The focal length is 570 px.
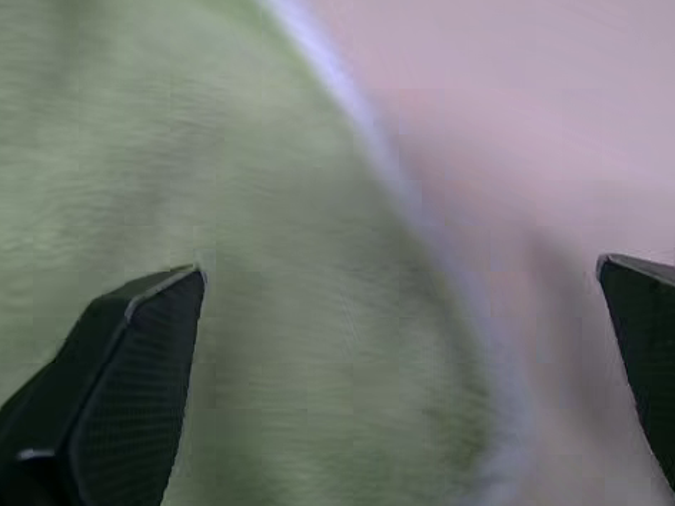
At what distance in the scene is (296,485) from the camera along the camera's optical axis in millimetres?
96

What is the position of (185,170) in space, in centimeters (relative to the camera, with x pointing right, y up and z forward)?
(-3.3, 1.8, 12.4)

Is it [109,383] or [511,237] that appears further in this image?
[511,237]

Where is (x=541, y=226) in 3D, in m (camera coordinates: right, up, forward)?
(0.047, 0.006, 0.131)

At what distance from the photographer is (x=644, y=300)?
0.09m

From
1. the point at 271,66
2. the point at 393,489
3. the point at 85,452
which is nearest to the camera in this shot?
the point at 85,452

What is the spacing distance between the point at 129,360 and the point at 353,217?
65mm

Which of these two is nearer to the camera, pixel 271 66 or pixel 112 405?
pixel 112 405

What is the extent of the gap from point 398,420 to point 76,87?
10.3 cm

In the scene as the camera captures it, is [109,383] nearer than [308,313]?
Yes

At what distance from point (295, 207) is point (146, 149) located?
0.116 ft

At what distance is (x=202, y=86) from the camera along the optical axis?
0.448 feet

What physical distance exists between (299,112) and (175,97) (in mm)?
29

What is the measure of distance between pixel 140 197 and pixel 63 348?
0.184 ft

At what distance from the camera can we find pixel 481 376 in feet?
0.36

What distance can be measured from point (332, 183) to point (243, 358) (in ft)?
0.15

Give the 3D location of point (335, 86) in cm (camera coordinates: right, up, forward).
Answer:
(-0.1, 4.3, 14.4)

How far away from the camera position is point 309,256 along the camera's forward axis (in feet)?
0.39

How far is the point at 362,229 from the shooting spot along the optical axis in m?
0.12

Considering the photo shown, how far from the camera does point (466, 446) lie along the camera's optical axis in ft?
0.33

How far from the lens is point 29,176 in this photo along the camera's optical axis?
0.383ft

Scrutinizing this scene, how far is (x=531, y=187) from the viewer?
13.7 centimetres

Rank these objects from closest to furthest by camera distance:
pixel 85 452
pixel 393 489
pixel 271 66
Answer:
pixel 85 452 → pixel 393 489 → pixel 271 66
